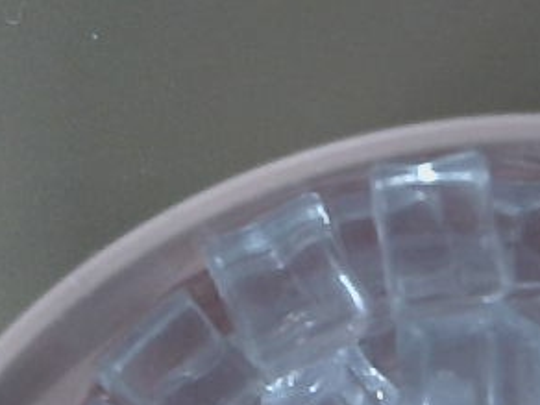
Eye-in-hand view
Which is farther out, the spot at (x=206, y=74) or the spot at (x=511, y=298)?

The spot at (x=206, y=74) is further.

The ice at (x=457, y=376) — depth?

Its depth is about 16.4 centimeters.

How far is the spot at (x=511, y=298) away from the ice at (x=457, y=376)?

The distance is about 1.8 centimeters.

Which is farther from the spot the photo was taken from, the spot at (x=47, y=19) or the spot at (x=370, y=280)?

The spot at (x=47, y=19).

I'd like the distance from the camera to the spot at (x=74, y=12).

Depth: 20.7 centimeters.

